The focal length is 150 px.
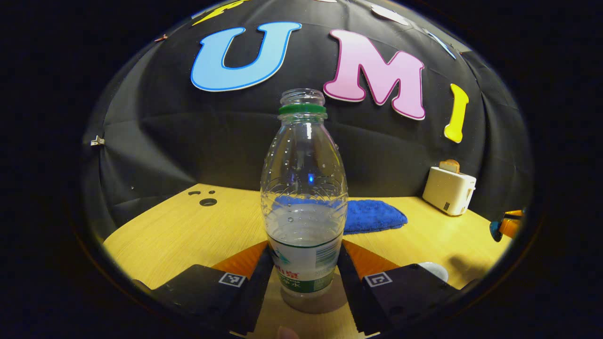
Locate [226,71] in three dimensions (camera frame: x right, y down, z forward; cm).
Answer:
(-19.9, -29.1, 26.3)

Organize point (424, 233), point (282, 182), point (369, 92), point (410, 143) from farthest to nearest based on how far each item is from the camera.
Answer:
point (410, 143) → point (369, 92) → point (424, 233) → point (282, 182)

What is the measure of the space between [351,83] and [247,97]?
0.853 feet

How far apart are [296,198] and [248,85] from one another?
0.35m

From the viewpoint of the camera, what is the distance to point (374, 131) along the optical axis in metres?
0.37

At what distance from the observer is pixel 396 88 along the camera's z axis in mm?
315

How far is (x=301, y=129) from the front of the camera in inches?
3.33

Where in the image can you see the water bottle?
(304,197)

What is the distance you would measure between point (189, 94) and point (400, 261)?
652 millimetres

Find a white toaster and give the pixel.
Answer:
[449, 189]

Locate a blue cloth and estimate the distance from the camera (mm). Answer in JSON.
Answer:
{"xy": [374, 216], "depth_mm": 297}

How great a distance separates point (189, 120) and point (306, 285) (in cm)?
48.2

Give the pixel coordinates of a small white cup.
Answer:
[435, 270]

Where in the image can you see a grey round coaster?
[314, 303]

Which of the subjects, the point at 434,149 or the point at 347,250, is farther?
the point at 434,149

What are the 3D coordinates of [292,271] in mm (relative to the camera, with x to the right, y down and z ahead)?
(-9, 83, 91)

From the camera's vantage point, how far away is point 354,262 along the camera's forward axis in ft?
0.29

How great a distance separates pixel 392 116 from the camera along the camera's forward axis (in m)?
0.35

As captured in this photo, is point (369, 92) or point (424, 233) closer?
point (424, 233)

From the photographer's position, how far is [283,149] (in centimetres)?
8.5

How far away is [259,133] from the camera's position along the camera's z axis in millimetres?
354

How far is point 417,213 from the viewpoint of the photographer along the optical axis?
36.0 centimetres
